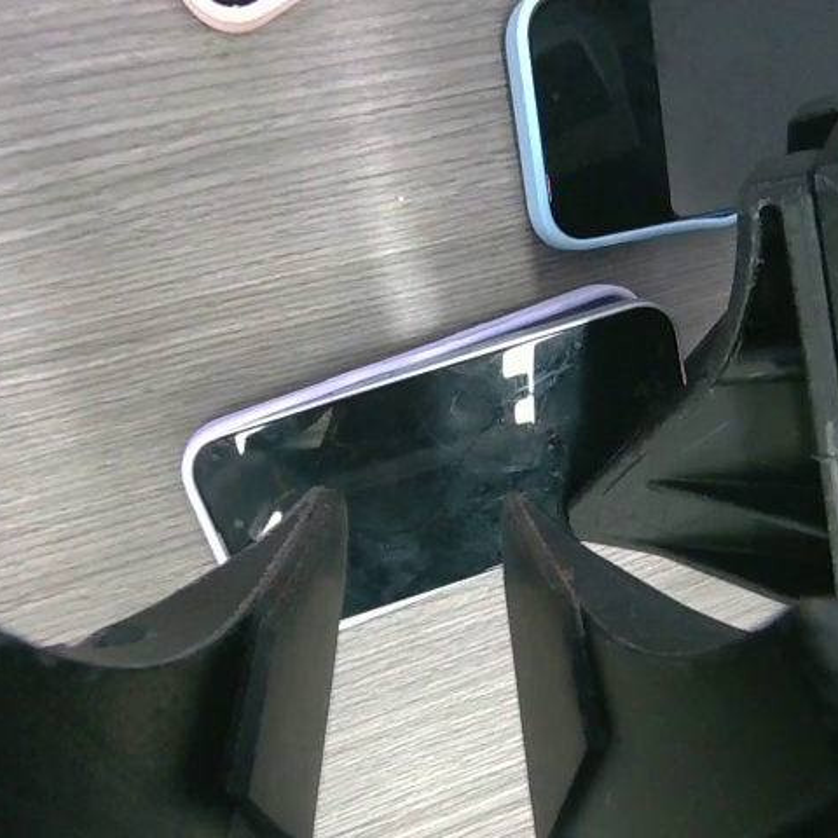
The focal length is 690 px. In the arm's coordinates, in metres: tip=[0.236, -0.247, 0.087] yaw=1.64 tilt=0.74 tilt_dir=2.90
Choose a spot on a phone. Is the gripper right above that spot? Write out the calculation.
Phone: at (524, 402)
Where the gripper would land: (375, 453)
Error right in the image ~ 0.043 m
Error up in the image ~ 0.014 m
Image right, in the arm's axes = (cos(yaw), sin(yaw)) = (cos(1.64), sin(1.64)) = (-0.069, 0.998)
Image up, in the arm's axes = (-sin(yaw), cos(yaw)) = (-0.998, -0.069)
Move = error right * image right + error up * image up = 0.043 * (-0.069, 0.998) + 0.014 * (-0.998, -0.069) = (-0.017, 0.042) m
Target = tip + move = (0.236, -0.247) + (-0.017, 0.042) = (0.219, -0.205) m
Distance to move = sqrt((-0.017)**2 + 0.042**2) = 0.045 m
Lined up (within 0.02 m)? 0.045 >= 0.02, so no
